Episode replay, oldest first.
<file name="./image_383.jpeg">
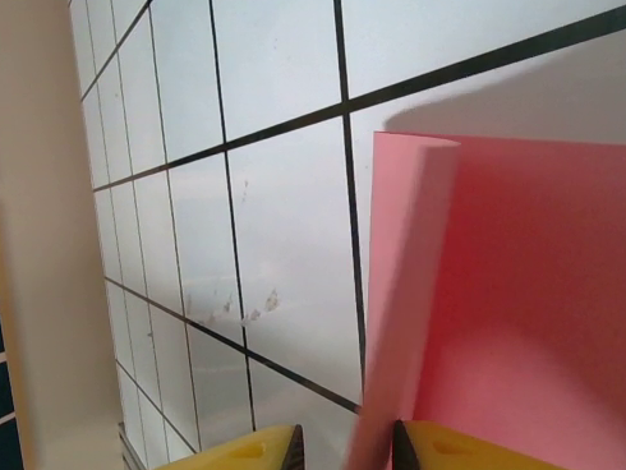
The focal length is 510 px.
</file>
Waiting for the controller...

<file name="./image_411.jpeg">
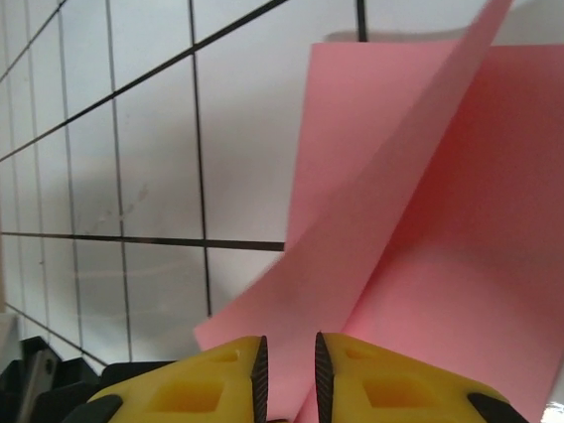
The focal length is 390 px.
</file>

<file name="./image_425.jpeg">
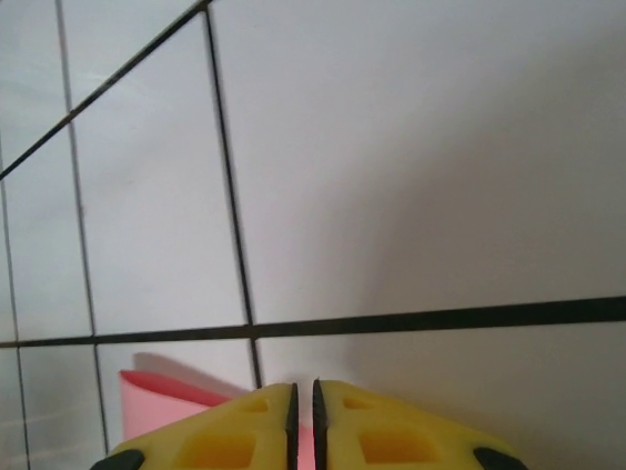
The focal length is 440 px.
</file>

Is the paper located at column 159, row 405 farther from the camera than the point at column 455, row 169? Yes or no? Yes
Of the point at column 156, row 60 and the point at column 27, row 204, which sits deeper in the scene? point at column 27, row 204
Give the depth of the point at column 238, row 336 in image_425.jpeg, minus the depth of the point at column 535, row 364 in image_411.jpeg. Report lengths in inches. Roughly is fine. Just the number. 1
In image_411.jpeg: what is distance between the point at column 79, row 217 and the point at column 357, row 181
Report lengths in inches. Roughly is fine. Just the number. 11
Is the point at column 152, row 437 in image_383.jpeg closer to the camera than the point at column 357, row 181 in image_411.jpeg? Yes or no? No
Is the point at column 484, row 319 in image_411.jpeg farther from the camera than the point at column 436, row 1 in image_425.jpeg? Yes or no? Yes
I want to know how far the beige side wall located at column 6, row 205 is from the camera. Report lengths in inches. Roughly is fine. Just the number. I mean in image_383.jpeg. 23
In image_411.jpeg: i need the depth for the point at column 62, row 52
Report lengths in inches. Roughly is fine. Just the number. 13
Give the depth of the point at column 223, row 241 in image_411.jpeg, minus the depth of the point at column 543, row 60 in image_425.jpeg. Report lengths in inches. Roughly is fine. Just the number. 5
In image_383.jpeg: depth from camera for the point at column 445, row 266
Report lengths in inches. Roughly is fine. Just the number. 5
